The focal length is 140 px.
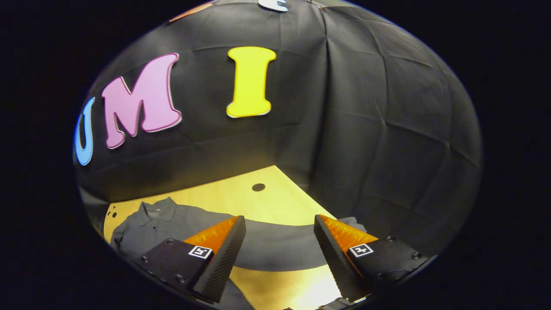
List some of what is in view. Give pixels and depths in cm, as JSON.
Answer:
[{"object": "table", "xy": [241, 193], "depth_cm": 52.4}, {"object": "long grey sleeve", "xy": [280, 249], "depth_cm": 26.6}]

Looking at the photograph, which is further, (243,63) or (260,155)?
(260,155)

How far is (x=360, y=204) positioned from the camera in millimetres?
511

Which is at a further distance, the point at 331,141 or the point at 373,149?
the point at 331,141

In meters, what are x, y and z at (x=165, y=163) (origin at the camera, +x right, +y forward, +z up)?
(-0.428, 0.407, -0.022)

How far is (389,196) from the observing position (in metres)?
0.404

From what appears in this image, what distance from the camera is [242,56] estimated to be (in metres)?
0.326

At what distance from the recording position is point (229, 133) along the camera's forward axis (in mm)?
483

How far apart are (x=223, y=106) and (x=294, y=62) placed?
335 mm

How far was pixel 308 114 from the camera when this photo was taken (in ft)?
1.856

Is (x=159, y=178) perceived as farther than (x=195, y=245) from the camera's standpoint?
Yes

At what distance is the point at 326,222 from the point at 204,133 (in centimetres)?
47.2

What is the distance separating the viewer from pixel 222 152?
1.689ft

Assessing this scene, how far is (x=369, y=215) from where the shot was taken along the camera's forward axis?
0.478 meters

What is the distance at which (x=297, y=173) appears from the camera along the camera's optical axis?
28.61 inches

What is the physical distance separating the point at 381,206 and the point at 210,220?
665 millimetres

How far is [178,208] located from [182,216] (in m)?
0.065

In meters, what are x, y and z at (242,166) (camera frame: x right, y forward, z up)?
(-0.154, 0.606, -0.041)
